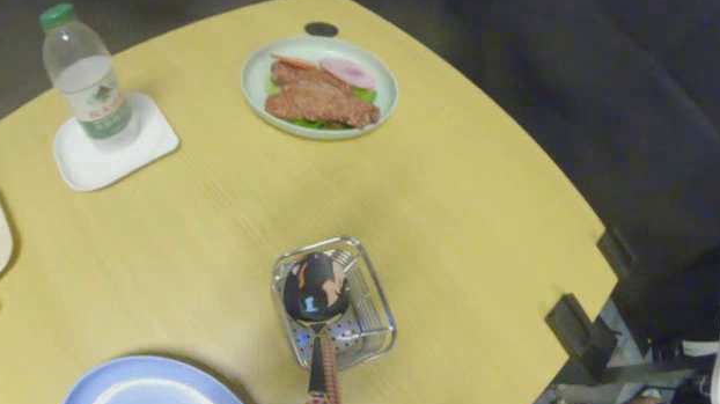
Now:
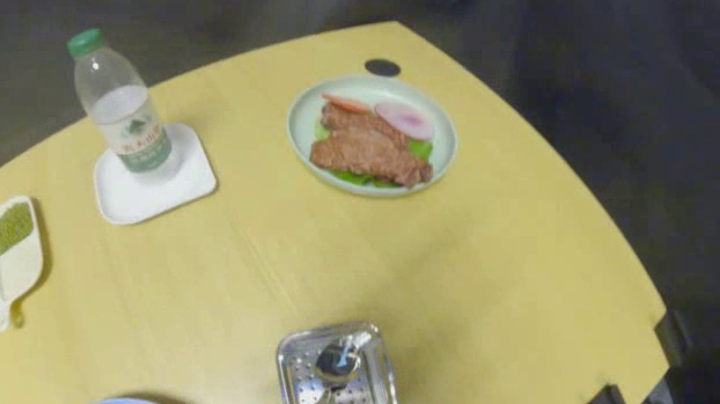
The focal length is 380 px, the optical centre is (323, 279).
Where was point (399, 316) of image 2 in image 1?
[369, 245]
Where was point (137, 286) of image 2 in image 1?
[114, 247]
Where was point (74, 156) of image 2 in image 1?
[30, 134]
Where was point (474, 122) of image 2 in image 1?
[409, 72]
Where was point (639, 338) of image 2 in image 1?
[586, 255]
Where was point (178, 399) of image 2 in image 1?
[174, 352]
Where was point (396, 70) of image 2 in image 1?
[334, 30]
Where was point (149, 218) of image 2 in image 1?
[117, 180]
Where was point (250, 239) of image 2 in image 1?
[218, 188]
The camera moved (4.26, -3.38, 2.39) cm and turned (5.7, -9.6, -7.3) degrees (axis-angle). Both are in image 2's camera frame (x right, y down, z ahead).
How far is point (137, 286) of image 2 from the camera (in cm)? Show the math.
In image 1: (114, 247)
Lens distortion: too large to triangulate
Estimated depth ≈ 36.6 cm
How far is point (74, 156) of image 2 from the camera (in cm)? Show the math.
In image 1: (30, 134)
Lens distortion: too large to triangulate
Estimated depth ≈ 41.9 cm
